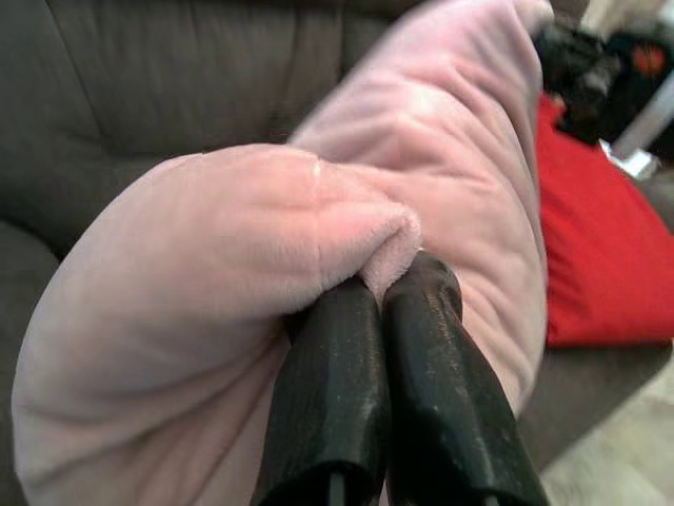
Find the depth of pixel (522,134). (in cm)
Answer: The camera is 21.1 centimeters from pixel (522,134).
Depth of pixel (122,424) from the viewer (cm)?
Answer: The camera is 9.6 centimeters from pixel (122,424).
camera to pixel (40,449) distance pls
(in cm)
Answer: Looks like 9.8 centimeters.
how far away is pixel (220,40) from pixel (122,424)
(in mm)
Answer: Best guess: 574 millimeters.
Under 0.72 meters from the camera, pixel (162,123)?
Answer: Yes
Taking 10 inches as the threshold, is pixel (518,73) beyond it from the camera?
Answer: No
